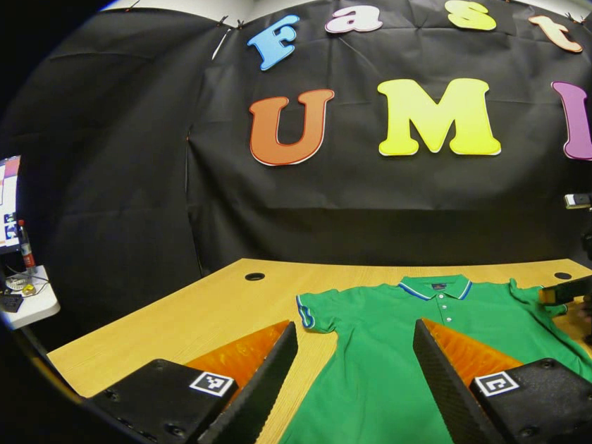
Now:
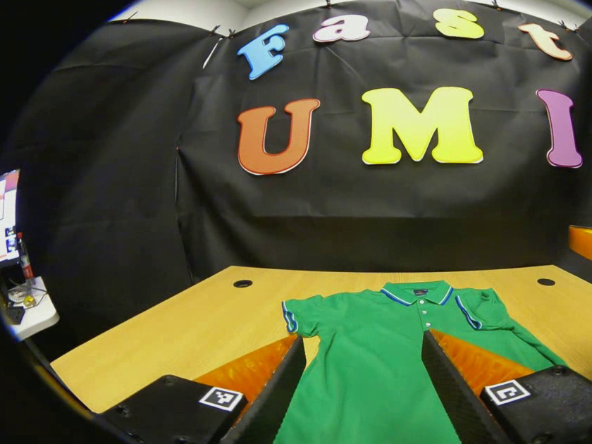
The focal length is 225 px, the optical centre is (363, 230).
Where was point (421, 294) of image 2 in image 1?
[440, 289]
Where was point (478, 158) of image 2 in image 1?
[496, 150]
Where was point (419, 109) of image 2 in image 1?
[436, 100]
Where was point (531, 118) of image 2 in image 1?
[547, 110]
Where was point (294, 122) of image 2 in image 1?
[308, 113]
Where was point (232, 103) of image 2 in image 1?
[243, 93]
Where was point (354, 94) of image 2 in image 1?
[369, 85]
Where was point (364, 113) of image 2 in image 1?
[380, 104]
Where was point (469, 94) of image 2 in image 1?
[484, 85]
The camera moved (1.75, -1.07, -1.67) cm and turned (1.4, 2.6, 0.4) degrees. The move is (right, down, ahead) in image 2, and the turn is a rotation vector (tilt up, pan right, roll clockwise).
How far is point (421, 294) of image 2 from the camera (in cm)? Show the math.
Same point in image 1: (440, 289)
Lens distortion: too large to triangulate
Estimated depth ≈ 46.9 cm
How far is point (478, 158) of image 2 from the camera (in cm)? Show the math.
Same point in image 1: (496, 150)
Lens distortion: too large to triangulate
Estimated depth ≈ 55.5 cm
